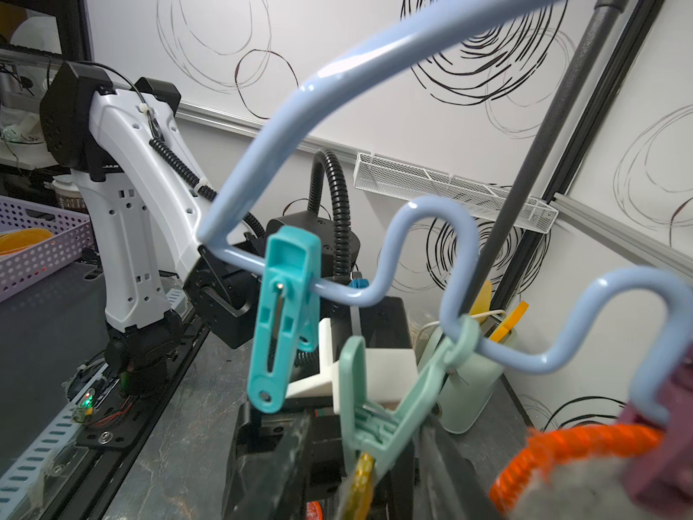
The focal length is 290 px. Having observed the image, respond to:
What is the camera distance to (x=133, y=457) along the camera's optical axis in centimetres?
42.4

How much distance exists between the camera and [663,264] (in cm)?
42.2

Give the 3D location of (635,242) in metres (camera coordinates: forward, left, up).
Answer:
(0.468, -0.500, 0.028)

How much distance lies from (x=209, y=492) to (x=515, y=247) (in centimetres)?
79.4

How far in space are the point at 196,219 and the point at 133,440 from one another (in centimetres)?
36.1

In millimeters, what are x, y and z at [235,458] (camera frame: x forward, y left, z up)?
(160, 59, -99)

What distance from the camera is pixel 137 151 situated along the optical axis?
0.901ft

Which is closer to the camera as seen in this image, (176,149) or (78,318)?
(176,149)

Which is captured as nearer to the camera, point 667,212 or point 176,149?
point 176,149

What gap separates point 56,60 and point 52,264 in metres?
0.393

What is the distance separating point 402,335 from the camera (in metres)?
0.129

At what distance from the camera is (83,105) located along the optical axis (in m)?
0.289

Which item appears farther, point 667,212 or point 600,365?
point 600,365

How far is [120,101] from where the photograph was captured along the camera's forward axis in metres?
0.281

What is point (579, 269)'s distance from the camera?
0.601m

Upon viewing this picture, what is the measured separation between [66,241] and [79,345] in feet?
0.887

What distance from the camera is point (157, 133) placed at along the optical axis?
11.02 inches
